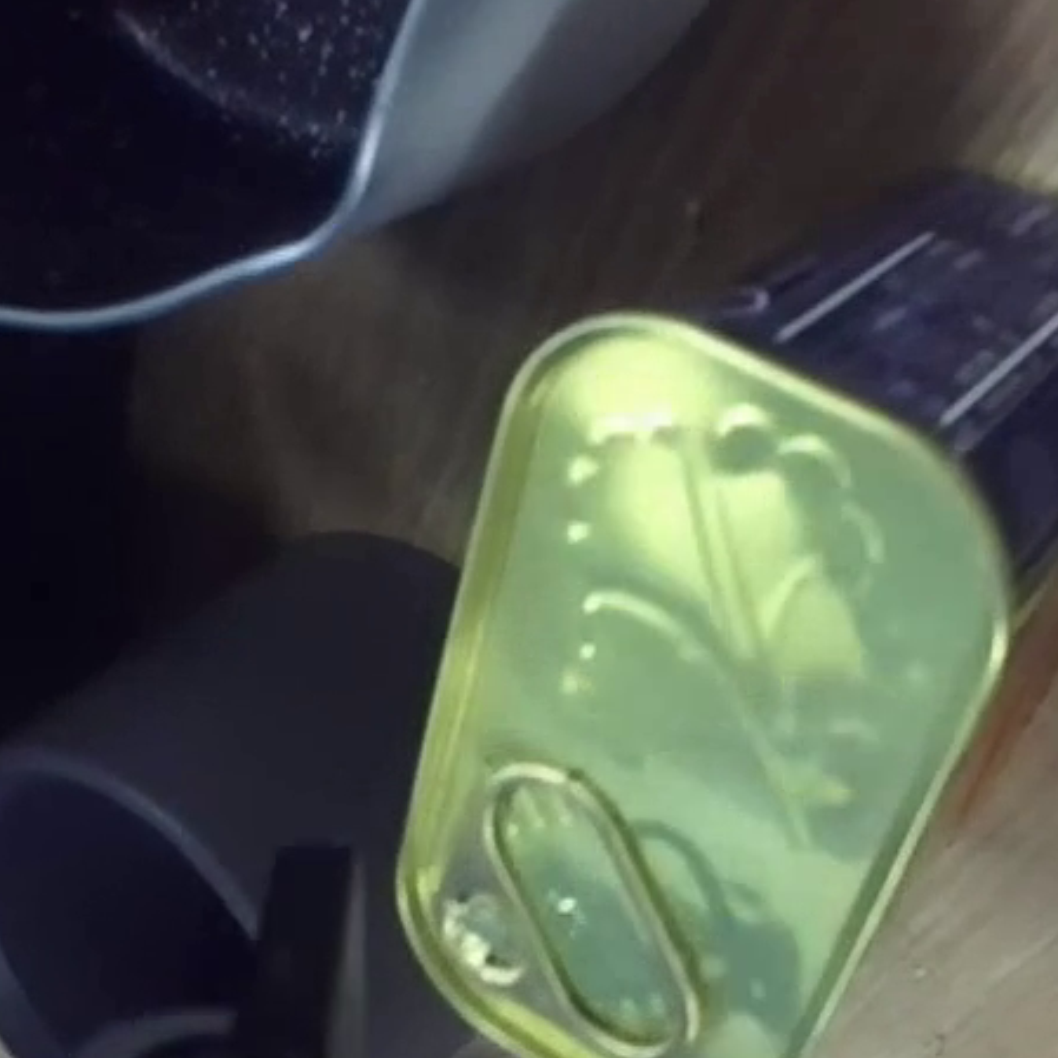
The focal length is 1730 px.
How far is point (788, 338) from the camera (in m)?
0.159
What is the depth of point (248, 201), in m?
0.255
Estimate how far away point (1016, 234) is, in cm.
19.6
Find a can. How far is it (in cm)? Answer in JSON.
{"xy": [818, 474], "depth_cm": 15.2}
